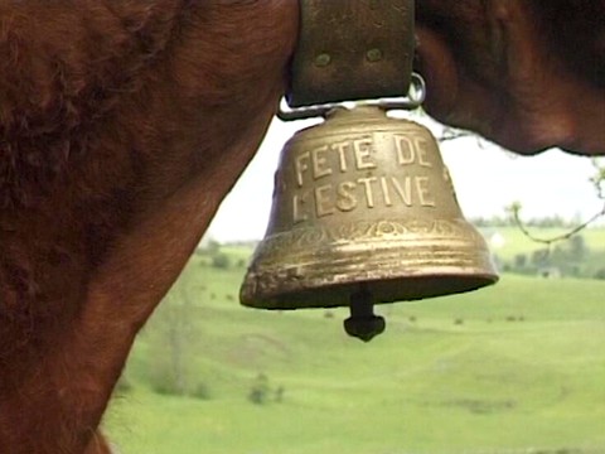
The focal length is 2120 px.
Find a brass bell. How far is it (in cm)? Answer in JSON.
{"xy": [364, 222], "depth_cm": 129.9}
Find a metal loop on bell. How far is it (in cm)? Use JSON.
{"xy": [382, 102], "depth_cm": 132.2}
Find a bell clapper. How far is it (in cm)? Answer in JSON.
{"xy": [363, 317], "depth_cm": 136.0}
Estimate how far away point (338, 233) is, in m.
1.30
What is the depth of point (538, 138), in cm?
137.1
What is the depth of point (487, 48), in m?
1.32
